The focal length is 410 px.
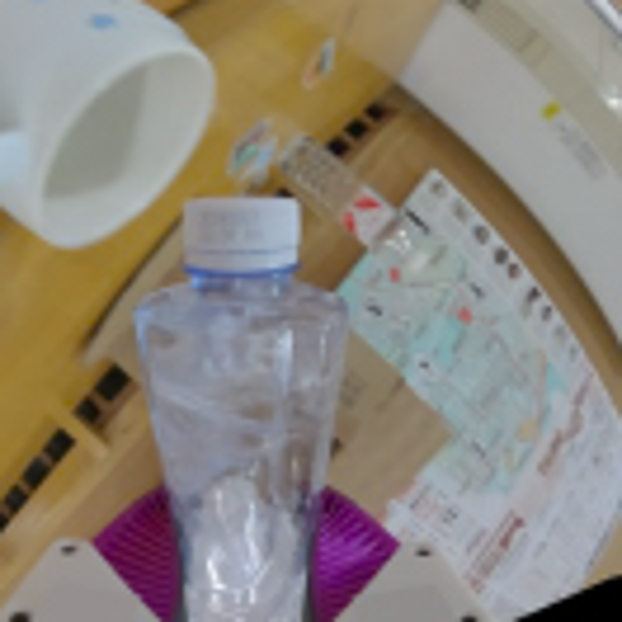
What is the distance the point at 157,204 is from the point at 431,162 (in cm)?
68.8

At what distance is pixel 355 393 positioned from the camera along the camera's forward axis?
471 millimetres

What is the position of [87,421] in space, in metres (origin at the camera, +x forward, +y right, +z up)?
(0.564, -0.347, -0.175)

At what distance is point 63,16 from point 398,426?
500mm

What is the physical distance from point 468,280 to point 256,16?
0.691 metres

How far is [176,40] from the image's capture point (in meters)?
0.097

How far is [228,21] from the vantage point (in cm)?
19.8

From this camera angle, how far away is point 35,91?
7.6cm

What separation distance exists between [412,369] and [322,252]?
266mm

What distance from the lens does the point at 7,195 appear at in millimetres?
90

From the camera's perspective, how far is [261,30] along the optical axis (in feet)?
0.710

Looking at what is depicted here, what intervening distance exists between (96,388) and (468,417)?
0.687 metres

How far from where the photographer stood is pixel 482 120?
2.317 feet

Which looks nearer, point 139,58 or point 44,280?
point 139,58

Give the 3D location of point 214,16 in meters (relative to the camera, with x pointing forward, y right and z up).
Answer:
(0.196, -0.049, 0.178)

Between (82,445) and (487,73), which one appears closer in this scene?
(82,445)

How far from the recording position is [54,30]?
79 millimetres

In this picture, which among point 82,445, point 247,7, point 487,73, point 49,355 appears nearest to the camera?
point 247,7

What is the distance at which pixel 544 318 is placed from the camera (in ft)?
2.742

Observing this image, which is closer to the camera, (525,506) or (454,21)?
(454,21)

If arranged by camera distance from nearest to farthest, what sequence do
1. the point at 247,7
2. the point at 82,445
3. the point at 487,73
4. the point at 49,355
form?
the point at 247,7 < the point at 49,355 < the point at 82,445 < the point at 487,73

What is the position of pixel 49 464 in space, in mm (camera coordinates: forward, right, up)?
(554, -429, -259)

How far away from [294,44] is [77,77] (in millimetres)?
250
